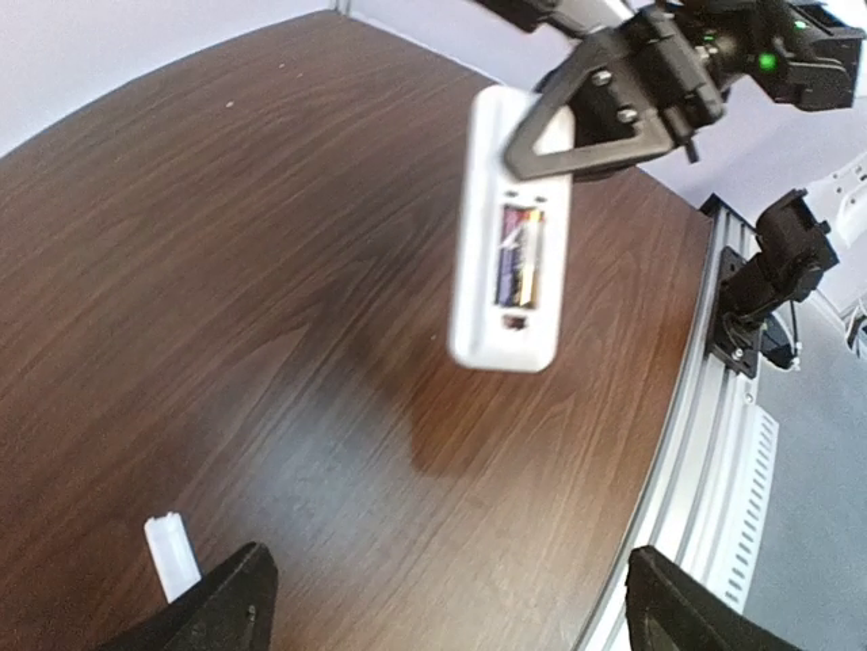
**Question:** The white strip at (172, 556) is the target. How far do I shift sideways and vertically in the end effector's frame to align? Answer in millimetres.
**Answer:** To line the gripper up with the white strip at (172, 556) in its own frame, it should move 157 mm to the left and 112 mm down.

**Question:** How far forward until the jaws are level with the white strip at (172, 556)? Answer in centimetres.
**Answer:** About 7.4 cm, forward only.

